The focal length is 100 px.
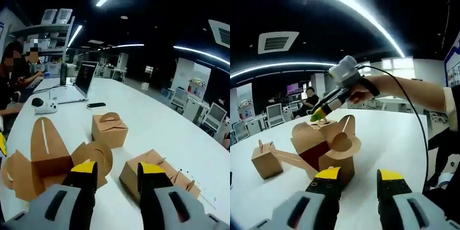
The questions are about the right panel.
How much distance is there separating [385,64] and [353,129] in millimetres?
4860

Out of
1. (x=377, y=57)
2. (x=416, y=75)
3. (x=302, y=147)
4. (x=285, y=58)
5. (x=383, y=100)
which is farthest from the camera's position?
(x=377, y=57)

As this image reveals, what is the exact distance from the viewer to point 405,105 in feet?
9.518

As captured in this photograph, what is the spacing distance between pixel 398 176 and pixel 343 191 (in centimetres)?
16.9

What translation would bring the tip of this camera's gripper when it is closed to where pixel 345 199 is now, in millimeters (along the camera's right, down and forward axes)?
(-16, 120, 42)

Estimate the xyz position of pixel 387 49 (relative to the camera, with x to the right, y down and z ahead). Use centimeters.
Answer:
(153.7, -262.2, 312.7)

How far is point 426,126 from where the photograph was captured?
449 millimetres

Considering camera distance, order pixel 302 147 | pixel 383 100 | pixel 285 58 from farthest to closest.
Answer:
pixel 285 58, pixel 383 100, pixel 302 147

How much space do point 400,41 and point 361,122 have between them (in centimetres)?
335.0

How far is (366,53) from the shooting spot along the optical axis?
12.092ft

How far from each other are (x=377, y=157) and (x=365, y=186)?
12.2 centimetres

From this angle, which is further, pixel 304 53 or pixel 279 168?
pixel 304 53

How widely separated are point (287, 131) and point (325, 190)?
2.392ft

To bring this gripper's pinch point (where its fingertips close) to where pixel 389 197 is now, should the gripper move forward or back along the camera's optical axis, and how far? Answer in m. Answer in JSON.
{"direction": "back", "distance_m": 0.070}

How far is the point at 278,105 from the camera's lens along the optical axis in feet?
7.186

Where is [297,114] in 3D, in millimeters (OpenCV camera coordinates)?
(-1295, -38, 2532)

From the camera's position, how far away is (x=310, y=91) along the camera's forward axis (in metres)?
2.633

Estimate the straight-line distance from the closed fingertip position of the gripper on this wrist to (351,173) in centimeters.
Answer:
13.5

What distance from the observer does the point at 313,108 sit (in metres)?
0.317

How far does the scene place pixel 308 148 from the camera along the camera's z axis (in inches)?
9.51

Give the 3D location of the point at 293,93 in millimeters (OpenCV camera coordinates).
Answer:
(-1697, -709, 2936)

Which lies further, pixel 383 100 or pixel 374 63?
pixel 374 63

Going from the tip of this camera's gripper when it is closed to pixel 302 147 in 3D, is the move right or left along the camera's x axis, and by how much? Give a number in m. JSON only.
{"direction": "left", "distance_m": 0.122}

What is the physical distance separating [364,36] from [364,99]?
3.117m

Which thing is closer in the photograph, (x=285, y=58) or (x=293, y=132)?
(x=293, y=132)

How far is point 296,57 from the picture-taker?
308.8 centimetres

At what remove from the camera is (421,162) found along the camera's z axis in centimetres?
21.5
